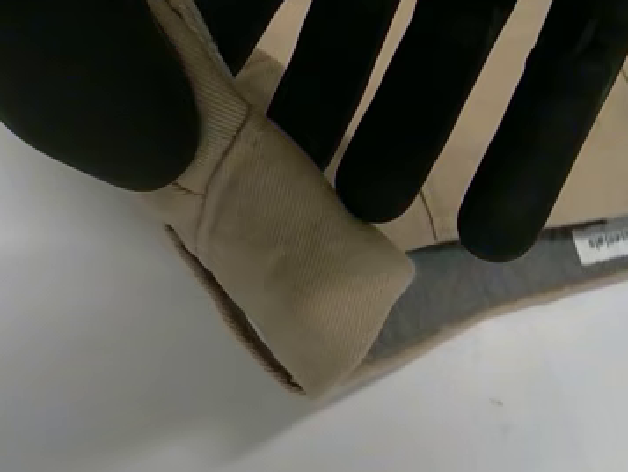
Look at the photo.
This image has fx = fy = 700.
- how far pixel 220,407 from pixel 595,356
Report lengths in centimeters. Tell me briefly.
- The distance of pixel 220,407 from pixel 595,356 is about 17.6 centimeters.
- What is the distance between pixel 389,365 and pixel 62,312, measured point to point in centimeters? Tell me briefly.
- Taking depth into account, pixel 389,365 and pixel 62,312 are 12.0 centimeters apart.
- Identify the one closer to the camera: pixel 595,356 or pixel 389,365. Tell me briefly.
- Looking at pixel 595,356 and pixel 389,365, the camera sits closer to pixel 389,365.
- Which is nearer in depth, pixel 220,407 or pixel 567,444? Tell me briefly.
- Measured from the camera, the closer of pixel 220,407 and pixel 567,444 is pixel 220,407.
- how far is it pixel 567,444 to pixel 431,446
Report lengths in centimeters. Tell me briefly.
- Going straight from pixel 567,444 to pixel 431,446 covers 6.7 centimeters.
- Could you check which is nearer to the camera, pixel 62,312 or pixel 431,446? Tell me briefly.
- Comparing pixel 62,312 with pixel 431,446, the nearer to the camera is pixel 62,312.
